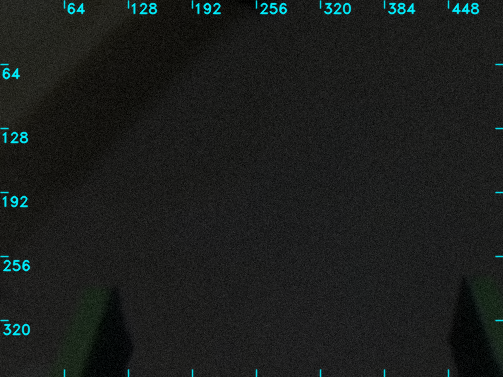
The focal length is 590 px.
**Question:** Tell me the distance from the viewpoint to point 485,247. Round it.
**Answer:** Seen from the camera, point 485,247 lies at a depth of 21 inches.

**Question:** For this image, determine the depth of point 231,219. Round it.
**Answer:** The camera is separated from point 231,219 by 21 inches.

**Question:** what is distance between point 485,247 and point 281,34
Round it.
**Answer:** As the crow flies, point 485,247 to point 281,34 is 12 inches.

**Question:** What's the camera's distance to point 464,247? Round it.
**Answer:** Along the camera's viewing axis, point 464,247 is 21 inches out.

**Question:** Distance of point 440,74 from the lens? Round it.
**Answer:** From where the picture was taken, point 440,74 is about 23 inches away.

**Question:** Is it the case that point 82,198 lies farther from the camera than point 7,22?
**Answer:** yes

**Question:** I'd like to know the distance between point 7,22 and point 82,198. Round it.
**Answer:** A straight line from point 7,22 to point 82,198 would be 7 inches long.

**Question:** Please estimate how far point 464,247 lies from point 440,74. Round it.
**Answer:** Point 464,247 and point 440,74 are 7 inches apart.

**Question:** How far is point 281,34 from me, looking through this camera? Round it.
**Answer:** The depth at point 281,34 is 24 inches.

